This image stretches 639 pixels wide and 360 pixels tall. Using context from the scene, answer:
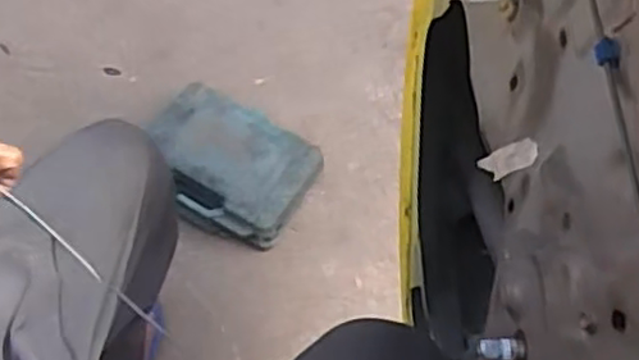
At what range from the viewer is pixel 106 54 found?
127.0 cm

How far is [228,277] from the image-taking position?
1152 mm

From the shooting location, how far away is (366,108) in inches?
50.80

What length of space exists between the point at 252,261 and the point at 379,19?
502 mm

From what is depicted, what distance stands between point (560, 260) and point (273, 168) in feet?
2.30

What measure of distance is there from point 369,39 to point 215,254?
1.546 ft

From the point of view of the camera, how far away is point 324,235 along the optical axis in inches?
46.90

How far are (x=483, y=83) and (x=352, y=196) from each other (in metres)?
0.64

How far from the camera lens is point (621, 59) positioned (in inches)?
16.27

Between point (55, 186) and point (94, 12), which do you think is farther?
point (94, 12)

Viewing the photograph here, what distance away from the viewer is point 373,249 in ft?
3.89

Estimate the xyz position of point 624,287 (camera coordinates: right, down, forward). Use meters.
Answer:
(0.148, 0.052, 0.414)

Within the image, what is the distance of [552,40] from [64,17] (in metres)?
0.98

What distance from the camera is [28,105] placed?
1229 millimetres

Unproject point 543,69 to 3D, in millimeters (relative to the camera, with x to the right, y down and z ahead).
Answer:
(140, -70, 527)

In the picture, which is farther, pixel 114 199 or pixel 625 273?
pixel 114 199

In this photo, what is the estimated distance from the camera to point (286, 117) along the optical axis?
1.26 meters

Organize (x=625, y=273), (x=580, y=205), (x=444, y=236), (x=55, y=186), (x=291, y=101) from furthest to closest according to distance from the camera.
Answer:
(x=291, y=101) → (x=444, y=236) → (x=55, y=186) → (x=580, y=205) → (x=625, y=273)

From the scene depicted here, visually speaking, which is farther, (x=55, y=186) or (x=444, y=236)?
(x=444, y=236)

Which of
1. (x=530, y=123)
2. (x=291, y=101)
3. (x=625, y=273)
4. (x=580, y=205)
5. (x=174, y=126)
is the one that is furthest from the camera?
(x=291, y=101)

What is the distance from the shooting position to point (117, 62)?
1.26 meters

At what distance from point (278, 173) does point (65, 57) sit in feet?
1.38

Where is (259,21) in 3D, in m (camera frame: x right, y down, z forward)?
(-0.101, -0.265, 1.344)
